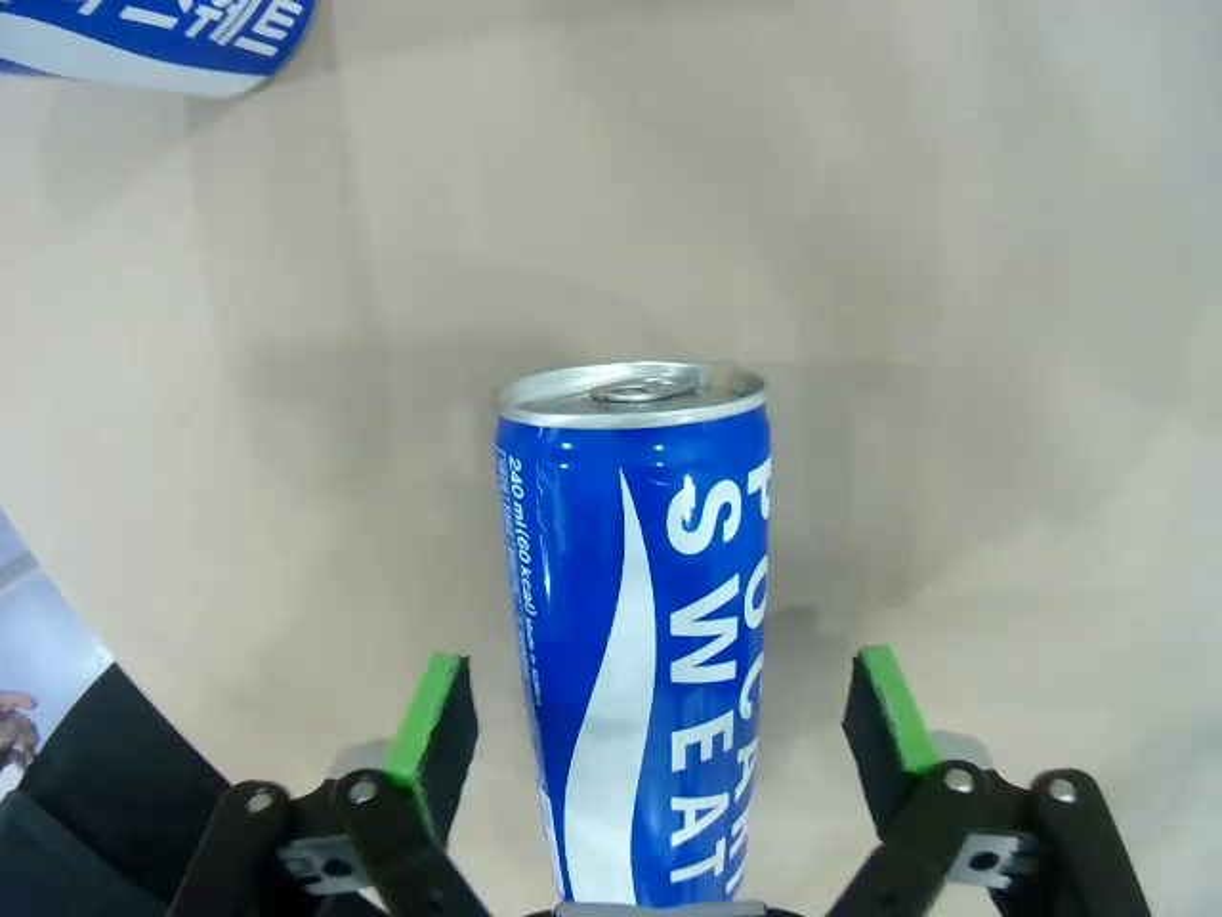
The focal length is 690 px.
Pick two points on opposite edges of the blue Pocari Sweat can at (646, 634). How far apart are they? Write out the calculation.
True span ≈ 4.7 cm
Edges: (518, 634), (762, 634)
Span in pixels = 762 - 518 = 244 px
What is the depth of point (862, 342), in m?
0.14
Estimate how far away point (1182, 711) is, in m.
0.15
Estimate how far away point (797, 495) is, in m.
0.15
